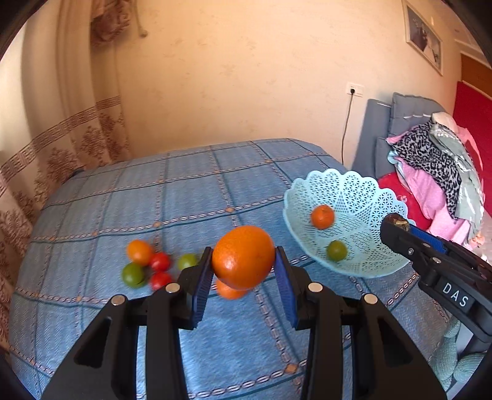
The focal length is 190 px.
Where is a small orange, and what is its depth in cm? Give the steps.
Position in the image: (323, 214)
Edge pixels: (315, 227), (330, 206)
Size in pixels = √((330 - 315)² + (227 - 206)²) = 26 px
True size ≈ 3.9 cm
Distance = focal length × true size / size in pixels = 190 × 3.9 / 26 = 28.5 cm
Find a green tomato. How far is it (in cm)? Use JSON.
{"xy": [132, 274], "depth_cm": 19.3}
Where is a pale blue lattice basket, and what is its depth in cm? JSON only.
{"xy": [357, 200], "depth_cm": 30.4}
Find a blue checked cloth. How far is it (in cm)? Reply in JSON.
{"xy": [176, 200], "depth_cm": 33.7}
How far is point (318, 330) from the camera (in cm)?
5.0
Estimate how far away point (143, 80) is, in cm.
76.0
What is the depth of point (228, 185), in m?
0.375
